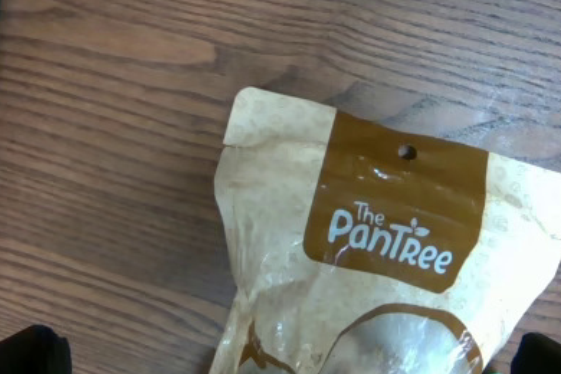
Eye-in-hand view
**Advance the TCP 5 centimetres along its approach direction: would it remain short of the brown paper snack pouch?
A. Yes
B. No**
A. Yes

**Can you confirm the jaws are lined up with the brown paper snack pouch to within 3.6 centimetres?
A. No
B. Yes**
A. No

